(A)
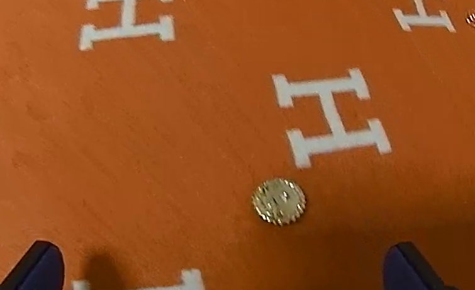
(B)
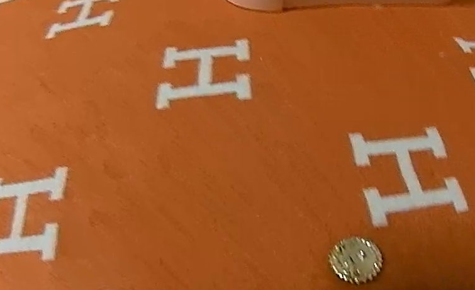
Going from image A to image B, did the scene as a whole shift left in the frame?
no
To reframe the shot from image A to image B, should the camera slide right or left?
left
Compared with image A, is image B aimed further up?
yes
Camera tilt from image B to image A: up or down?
down
